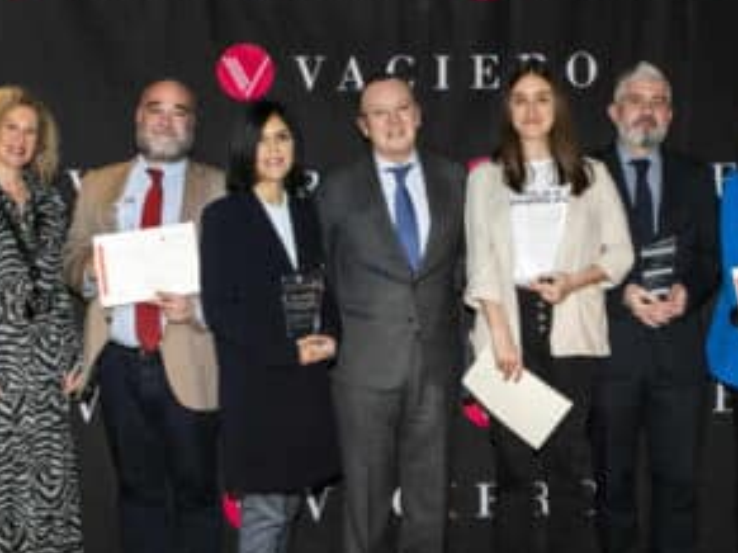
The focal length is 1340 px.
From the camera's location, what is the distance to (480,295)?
12.6ft

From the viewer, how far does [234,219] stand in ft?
12.4

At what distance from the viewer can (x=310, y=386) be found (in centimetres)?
379

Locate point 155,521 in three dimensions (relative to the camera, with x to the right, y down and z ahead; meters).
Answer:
(-0.65, 0.75, 4.11)

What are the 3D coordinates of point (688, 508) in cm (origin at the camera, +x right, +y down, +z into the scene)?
(100, 73, 418)

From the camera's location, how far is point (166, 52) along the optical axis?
4767 millimetres

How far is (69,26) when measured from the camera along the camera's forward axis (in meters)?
4.71

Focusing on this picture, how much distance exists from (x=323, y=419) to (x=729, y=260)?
4.51 feet

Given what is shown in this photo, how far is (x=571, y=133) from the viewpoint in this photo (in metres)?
3.94

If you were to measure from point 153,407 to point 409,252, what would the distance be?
35.4 inches

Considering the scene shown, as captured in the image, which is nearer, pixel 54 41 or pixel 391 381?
pixel 391 381

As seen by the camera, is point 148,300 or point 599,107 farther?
point 599,107

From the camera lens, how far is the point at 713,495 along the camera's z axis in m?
4.83

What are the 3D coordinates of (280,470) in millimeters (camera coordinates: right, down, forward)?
(-247, 541, 3730)

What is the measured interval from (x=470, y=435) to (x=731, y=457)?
37.7 inches

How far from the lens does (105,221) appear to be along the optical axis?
13.6 ft

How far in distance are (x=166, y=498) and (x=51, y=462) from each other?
1.35 feet

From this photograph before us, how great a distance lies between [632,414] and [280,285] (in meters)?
1.20

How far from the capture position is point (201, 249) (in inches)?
150

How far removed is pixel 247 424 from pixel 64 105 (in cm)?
158

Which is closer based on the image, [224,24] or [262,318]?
[262,318]
